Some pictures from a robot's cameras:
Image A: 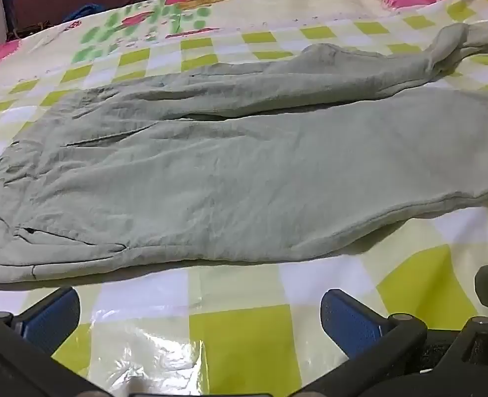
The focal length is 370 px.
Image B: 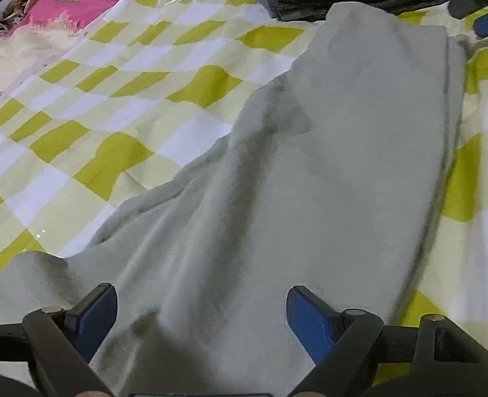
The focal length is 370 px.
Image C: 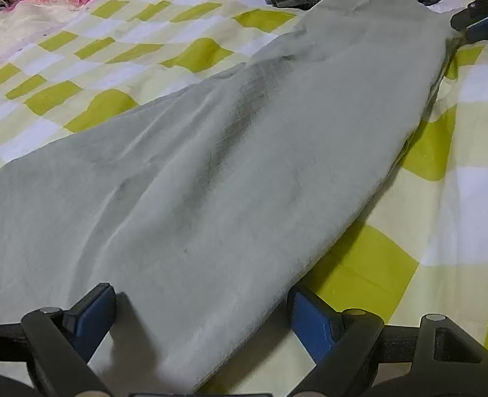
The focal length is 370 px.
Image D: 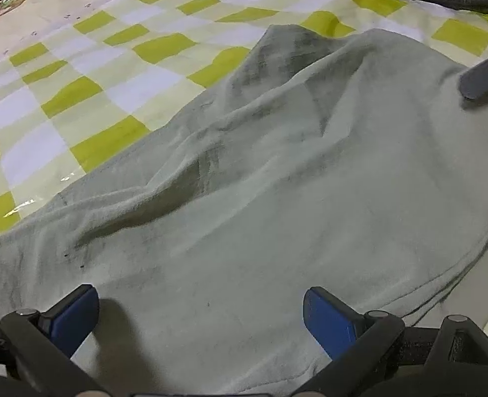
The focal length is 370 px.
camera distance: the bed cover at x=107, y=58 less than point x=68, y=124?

Nope.

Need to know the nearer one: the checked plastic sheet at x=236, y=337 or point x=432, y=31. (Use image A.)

checked plastic sheet at x=236, y=337

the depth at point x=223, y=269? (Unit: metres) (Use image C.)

0.158

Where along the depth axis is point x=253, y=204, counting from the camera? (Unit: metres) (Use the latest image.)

0.188

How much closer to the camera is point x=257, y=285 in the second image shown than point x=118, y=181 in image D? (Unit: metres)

0.034

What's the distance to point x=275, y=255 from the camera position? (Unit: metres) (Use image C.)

0.160

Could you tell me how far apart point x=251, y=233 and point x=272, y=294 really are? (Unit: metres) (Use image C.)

0.032

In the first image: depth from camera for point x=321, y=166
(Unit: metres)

0.297

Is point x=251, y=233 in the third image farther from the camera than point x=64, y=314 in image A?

Yep.

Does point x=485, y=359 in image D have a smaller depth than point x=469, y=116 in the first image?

Yep.

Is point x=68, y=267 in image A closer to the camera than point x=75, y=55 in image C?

Yep.

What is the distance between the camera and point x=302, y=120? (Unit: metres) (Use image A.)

0.353

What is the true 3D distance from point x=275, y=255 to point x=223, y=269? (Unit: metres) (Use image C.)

0.023

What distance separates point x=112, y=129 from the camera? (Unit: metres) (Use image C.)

0.227

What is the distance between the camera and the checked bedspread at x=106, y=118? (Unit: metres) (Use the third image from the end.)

0.348

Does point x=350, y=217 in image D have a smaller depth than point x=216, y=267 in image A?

Yep.

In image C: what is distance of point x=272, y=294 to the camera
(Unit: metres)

0.148

